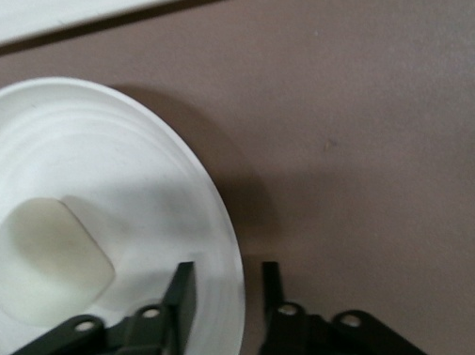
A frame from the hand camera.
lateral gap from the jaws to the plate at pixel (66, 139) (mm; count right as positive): -92
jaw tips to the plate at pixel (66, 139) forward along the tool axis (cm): 4.6
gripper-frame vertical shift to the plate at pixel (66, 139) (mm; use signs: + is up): 61
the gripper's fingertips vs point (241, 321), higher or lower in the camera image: higher
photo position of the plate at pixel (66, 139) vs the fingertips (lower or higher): higher
